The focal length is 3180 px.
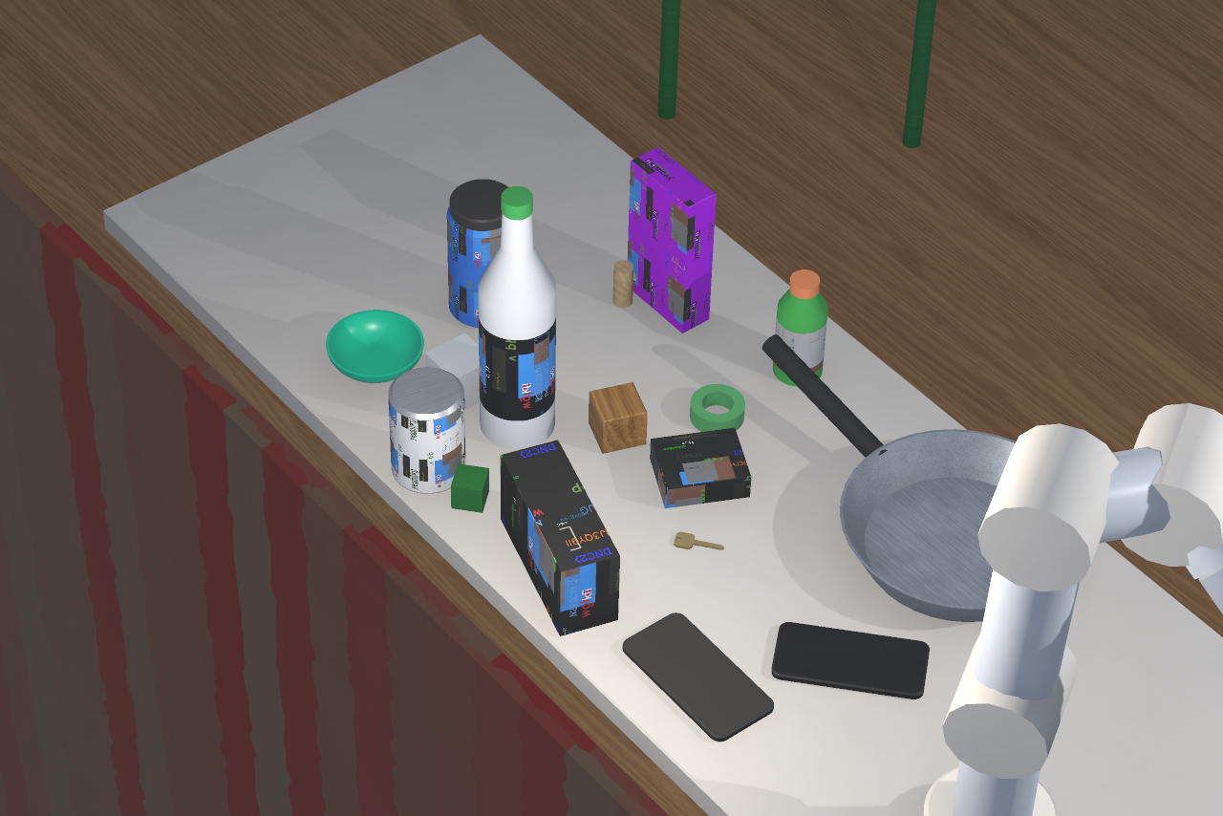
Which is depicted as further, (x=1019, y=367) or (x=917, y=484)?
(x=1019, y=367)

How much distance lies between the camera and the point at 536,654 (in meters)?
4.126

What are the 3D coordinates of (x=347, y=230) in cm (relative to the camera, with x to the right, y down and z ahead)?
(-28.4, -19.1, 342.2)

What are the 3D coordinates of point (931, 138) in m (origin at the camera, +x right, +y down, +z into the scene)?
(0.491, -0.415, 4.893)

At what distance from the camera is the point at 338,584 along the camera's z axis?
2376 mm

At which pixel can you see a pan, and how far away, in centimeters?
(913, 504), 314.1 centimeters

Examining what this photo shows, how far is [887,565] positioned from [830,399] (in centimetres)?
18.8

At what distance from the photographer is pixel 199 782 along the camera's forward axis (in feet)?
9.337

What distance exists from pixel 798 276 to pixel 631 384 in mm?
200

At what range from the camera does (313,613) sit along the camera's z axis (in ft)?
8.014

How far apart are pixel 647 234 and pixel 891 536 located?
42.3cm

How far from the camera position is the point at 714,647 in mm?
2996

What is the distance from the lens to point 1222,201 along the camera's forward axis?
4.800m

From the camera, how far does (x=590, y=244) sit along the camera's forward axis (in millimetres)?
3414

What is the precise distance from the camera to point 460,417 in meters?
3.092

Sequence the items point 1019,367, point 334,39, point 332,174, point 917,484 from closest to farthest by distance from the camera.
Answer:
point 917,484, point 332,174, point 1019,367, point 334,39

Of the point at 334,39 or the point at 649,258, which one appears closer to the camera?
the point at 649,258

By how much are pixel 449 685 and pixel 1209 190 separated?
277.5cm
